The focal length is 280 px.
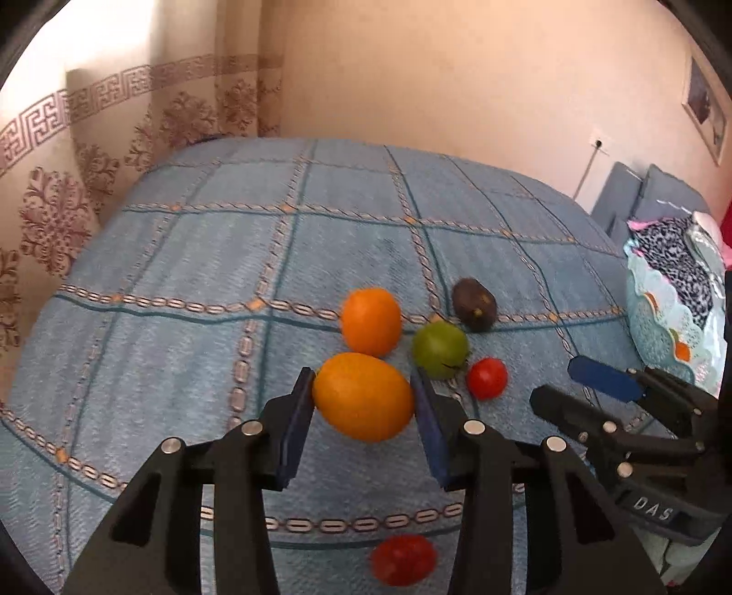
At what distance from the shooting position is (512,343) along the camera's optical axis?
0.643ft

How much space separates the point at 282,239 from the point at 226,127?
1.957ft

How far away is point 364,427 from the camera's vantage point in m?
0.10

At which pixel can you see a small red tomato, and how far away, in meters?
(487, 378), 0.152 meters

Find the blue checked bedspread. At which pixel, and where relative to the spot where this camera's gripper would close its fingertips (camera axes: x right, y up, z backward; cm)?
[229,256], offset (-10.7, 7.1, -7.5)

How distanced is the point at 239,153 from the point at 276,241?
24.7 cm

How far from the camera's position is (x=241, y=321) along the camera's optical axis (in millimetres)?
168

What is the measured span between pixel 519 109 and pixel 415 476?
1343mm

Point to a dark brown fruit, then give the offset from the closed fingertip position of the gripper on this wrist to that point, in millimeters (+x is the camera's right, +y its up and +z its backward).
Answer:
(475, 305), offset (78, 33, -55)

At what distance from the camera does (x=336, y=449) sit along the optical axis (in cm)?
13.1

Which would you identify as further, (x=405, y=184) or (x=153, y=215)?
(x=405, y=184)

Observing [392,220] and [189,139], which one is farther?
[189,139]

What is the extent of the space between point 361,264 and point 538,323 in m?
0.16

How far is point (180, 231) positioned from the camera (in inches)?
8.60

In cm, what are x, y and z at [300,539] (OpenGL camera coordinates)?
(-2.9, -11.1, -9.4)

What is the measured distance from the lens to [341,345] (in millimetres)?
172

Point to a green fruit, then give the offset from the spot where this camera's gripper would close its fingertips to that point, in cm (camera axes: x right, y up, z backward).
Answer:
(440, 349), offset (4.4, 0.8, -2.4)

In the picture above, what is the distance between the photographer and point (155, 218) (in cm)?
22.5

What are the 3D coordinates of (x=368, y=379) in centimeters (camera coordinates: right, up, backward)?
(0.2, -3.0, -10.6)

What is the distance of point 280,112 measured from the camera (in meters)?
0.88

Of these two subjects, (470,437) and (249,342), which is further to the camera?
(249,342)
